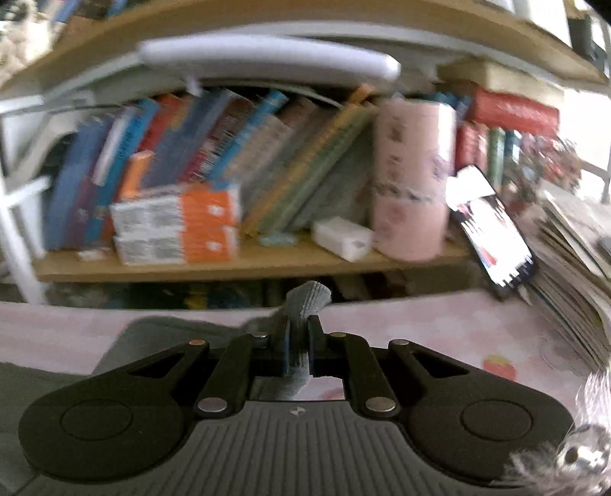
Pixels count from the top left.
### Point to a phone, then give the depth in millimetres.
[493, 237], 277 mm

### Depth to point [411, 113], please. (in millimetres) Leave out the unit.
217

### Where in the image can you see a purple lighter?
No purple lighter visible.

